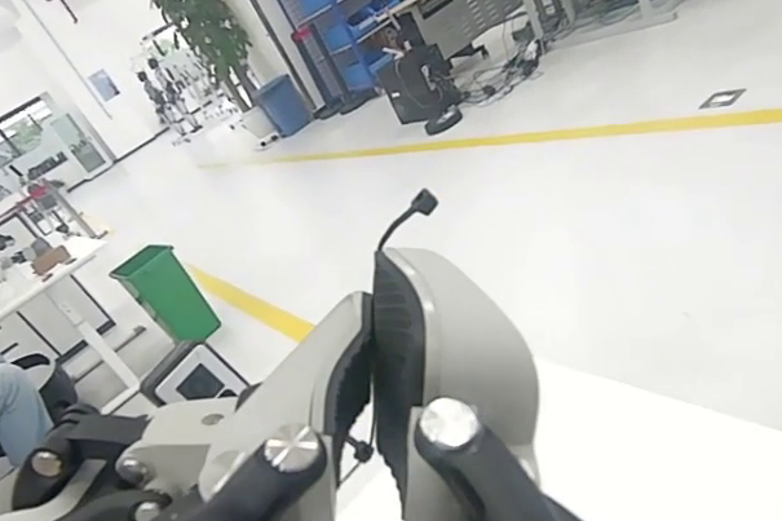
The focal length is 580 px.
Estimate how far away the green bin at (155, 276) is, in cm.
258.9
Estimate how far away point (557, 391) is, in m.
0.491
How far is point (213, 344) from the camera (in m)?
2.631
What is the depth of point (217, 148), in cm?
647.4
